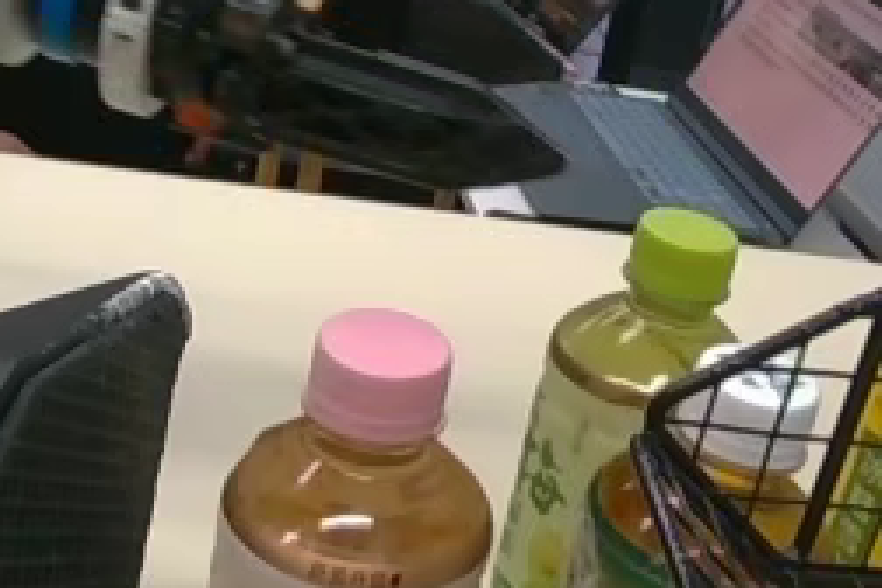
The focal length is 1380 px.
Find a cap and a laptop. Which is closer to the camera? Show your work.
Cap: at (379, 376), depth: about 28.5 cm
Laptop: at (813, 61), depth: about 122.3 cm
Comparison: 28.5 < 122.3
Closer: cap
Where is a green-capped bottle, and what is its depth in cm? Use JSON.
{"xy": [621, 348], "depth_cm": 38.3}
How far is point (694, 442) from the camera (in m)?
0.247
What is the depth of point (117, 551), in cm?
8.7
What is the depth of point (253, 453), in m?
0.305
